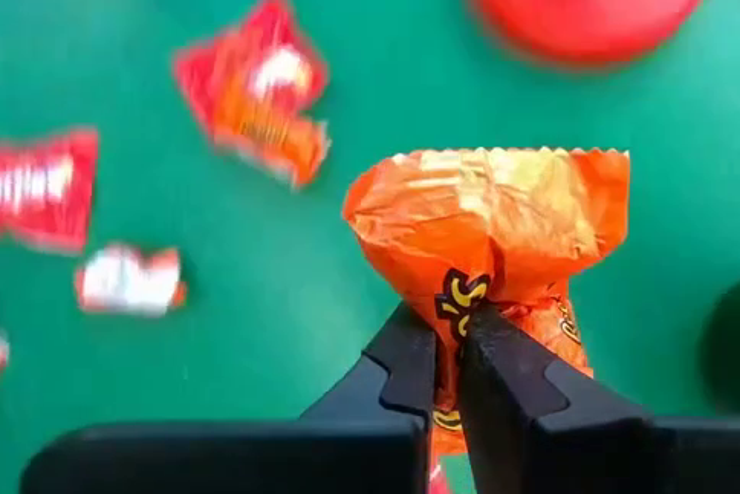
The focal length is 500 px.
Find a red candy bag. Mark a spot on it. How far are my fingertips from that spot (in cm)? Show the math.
Where the fingertips would meet: pixel (455, 322), depth: about 10.9 cm
Red candy bag: pixel (34, 179), depth: about 29.9 cm
Ahead = object depth - fingertip depth = 29.9 - 10.9 = 19.0 cm
Right of the fingertips: about -23.7 cm
Down from the fingertips: about -5.4 cm
Total distance = sqrt(ahead^2 + right^2 + down^2) = sqrt(19.0^2 + (-23.7)^2 + (-5.4)^2) = 30.9 cm
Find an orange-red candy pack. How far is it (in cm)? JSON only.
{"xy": [482, 222], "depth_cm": 8.8}
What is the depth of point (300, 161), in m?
0.281
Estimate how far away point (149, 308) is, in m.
0.278
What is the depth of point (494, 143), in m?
0.294
